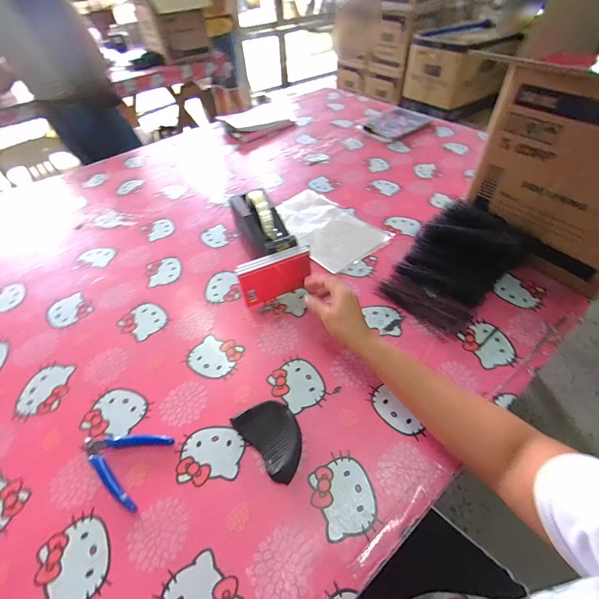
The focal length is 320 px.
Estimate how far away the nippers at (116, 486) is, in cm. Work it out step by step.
Edge pixels: (84, 443), (174, 443)
Real size ≈ 11.5 cm
Apparent size = 174 - 84 = 90 px
Depth = focal length * real size / apparent size = 320 * 11.5 / 90 = 40.9 cm
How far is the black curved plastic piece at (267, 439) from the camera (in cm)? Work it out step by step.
Edge pixels: (239, 414), (290, 482)
Real size ≈ 11.1 cm
Apparent size = sqrt((290 - 239)^2 + (482 - 414)^2) = 85 px
Depth = focal length * real size / apparent size = 320 * 11.1 / 85 = 41.8 cm
